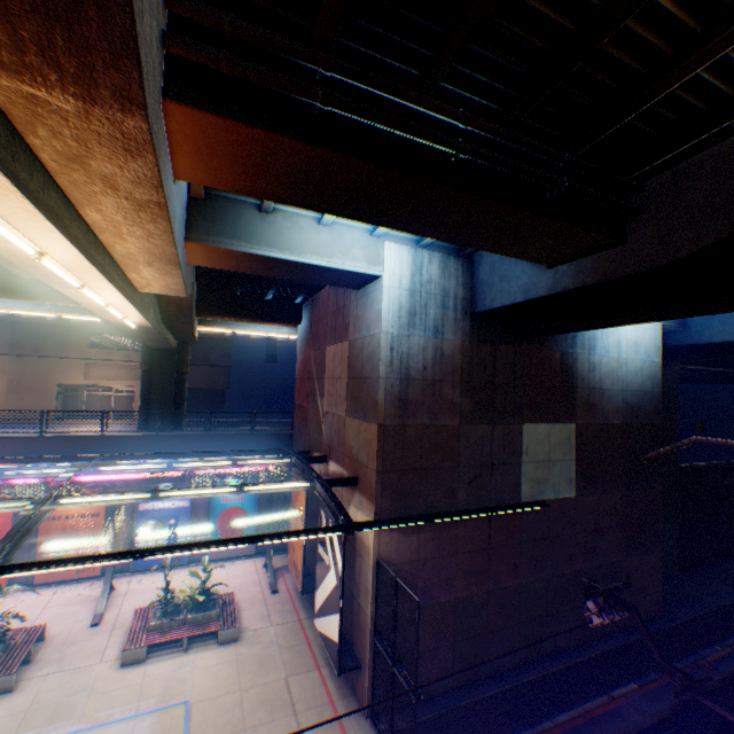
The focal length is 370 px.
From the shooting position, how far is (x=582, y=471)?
15.6 meters

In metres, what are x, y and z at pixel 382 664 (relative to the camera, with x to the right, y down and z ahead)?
(0.49, 9.43, 11.62)

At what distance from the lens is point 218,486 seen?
11172mm

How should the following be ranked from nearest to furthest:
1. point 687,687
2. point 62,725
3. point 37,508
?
point 687,687 < point 37,508 < point 62,725

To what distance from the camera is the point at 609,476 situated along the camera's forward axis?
16250mm

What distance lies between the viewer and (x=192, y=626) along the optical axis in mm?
14273

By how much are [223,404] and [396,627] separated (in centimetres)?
4186

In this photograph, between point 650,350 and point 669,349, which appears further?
point 669,349

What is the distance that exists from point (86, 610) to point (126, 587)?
1.93 metres

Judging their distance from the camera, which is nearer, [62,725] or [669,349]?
[62,725]

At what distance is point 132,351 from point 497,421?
3703cm

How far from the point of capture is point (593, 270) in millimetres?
9266

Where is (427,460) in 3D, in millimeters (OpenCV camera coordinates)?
(2055, 3190, 12523)

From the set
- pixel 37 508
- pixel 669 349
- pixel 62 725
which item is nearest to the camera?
pixel 37 508

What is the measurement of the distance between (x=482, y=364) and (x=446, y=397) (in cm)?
200

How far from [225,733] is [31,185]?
1427cm

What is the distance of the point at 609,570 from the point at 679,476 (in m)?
10.3

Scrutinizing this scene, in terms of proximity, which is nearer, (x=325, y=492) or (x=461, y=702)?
(x=325, y=492)

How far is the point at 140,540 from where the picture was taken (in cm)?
1916

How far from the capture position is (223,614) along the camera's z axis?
15.1 metres

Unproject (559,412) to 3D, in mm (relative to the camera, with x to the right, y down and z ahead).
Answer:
(7917, 1867, 15125)

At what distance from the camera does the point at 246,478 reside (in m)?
21.3

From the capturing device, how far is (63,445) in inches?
714
